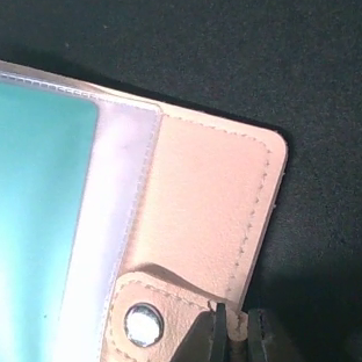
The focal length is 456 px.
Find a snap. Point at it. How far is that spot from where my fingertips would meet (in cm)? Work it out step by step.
Where the fingertips would meet: at (238, 334), depth ≈ 9.6 cm
Snap: at (141, 324), depth ≈ 10.5 cm
Ahead = object depth − fingertip depth = 10.5 − 9.6 = 0.9 cm
Right of the fingertips ≈ -2.2 cm
Down from the fingertips ≈ 0.1 cm
Straight-line distance = √(ahead² + right² + down²) = √(0.9² + (-2.2)² + 0.1²) = 2.4 cm
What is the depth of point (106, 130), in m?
0.111
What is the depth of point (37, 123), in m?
0.115
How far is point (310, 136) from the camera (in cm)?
9.9
